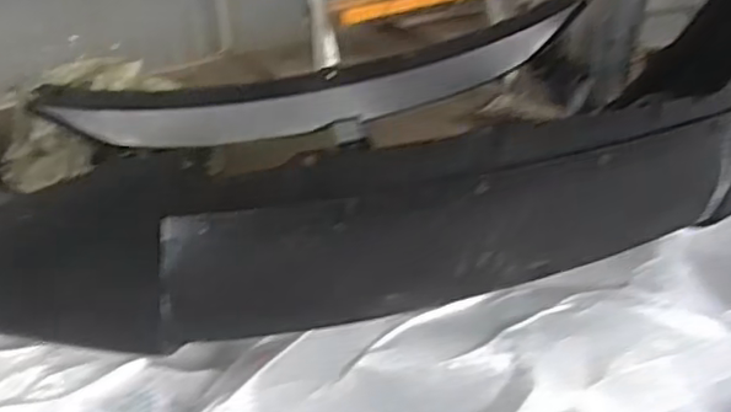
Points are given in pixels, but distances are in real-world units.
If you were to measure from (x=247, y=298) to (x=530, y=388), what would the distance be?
0.374 meters

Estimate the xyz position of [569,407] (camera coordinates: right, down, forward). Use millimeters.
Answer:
(253, 255, 996)

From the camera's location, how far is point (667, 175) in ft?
3.572

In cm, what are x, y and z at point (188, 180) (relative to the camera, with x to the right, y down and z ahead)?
(-19.7, -2.8, 82.8)

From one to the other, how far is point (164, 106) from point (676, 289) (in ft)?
2.874

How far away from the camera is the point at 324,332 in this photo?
108.9cm

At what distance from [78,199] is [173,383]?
40.3cm

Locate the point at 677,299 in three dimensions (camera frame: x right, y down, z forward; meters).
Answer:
(0.423, 0.129, 1.101)

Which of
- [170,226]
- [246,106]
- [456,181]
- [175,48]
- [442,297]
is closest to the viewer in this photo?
[170,226]

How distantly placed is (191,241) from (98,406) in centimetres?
38.8

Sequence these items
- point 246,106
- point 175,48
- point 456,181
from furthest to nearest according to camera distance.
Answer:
point 175,48 → point 246,106 → point 456,181

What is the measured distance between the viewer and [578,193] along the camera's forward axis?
104.5 cm

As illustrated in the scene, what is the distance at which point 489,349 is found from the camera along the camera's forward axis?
1.003 meters

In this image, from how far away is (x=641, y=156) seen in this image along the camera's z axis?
1.032 meters

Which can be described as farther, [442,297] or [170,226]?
[442,297]

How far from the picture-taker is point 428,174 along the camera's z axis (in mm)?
928

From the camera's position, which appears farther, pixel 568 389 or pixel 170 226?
pixel 568 389

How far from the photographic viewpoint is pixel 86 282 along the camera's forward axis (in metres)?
0.846

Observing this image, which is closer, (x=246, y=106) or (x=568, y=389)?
(x=568, y=389)

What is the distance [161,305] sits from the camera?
2.898 feet

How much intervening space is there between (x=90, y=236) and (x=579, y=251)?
677 mm

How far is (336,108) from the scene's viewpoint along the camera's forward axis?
1451 mm

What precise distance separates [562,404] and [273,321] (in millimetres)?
379
